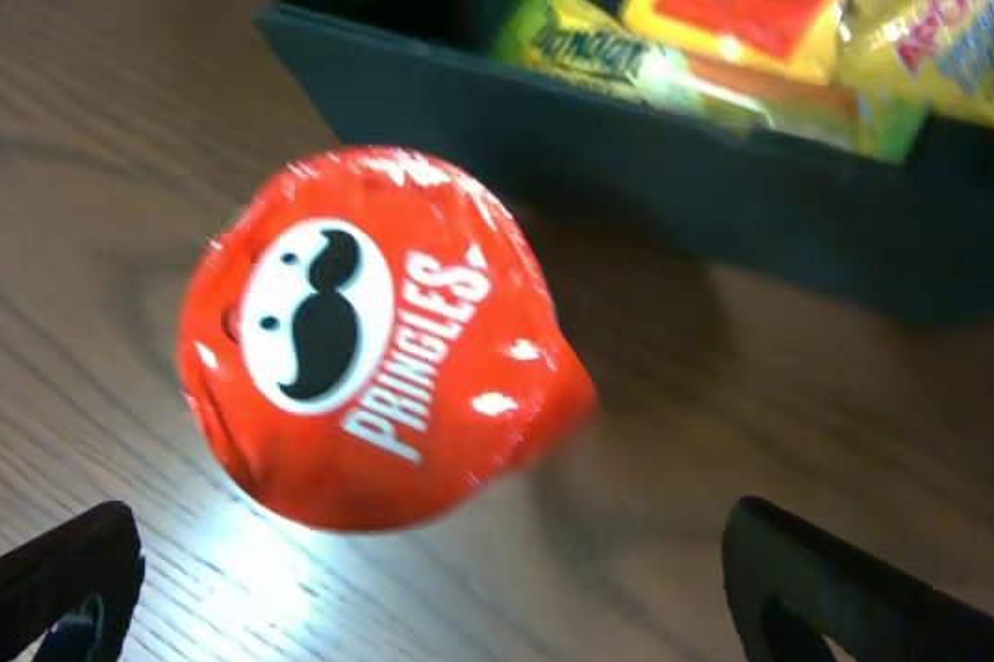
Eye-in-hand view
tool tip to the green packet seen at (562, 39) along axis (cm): 14.1
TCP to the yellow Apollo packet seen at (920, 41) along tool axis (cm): 11.7
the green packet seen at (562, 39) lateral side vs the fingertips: right
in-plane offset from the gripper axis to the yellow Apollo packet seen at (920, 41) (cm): 14.1 to the right and 7.5 up
